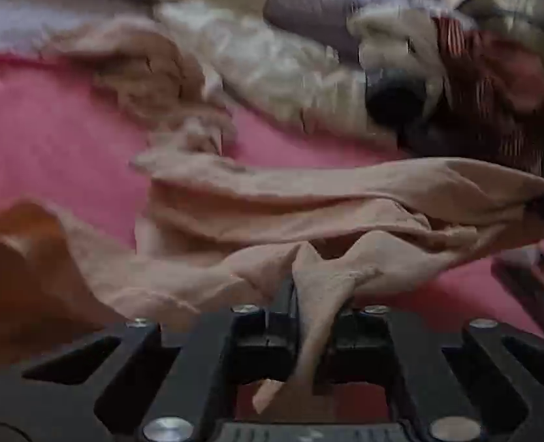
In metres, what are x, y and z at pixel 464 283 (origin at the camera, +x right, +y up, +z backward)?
(0.234, -0.080, -0.565)

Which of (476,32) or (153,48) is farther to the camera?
(476,32)

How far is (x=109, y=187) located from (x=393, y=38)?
0.785 m

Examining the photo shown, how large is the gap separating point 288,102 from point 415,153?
294 mm

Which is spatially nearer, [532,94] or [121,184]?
[121,184]

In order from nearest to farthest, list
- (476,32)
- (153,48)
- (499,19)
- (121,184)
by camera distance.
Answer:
(121,184), (153,48), (476,32), (499,19)

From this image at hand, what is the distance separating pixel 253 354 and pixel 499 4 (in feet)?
6.516

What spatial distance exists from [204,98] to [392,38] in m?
0.532

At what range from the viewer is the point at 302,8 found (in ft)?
4.055

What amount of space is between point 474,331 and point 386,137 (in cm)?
83.2

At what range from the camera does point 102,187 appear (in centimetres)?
46.5

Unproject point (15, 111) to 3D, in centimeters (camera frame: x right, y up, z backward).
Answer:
(-30.2, 11.9, -50.4)

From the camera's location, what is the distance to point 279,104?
2.588 feet

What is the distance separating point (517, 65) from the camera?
1034 mm

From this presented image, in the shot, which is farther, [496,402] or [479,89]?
[479,89]

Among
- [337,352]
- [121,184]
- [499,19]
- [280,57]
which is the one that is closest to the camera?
[337,352]

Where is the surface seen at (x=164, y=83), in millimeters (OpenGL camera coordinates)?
(-149, 184, -637)

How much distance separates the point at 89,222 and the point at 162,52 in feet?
1.042

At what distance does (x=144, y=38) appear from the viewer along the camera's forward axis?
2.081 ft

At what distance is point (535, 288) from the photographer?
611mm

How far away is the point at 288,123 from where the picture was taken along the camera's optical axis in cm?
77.7

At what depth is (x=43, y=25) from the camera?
73.6cm

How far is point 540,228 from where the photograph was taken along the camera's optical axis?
35.0 cm
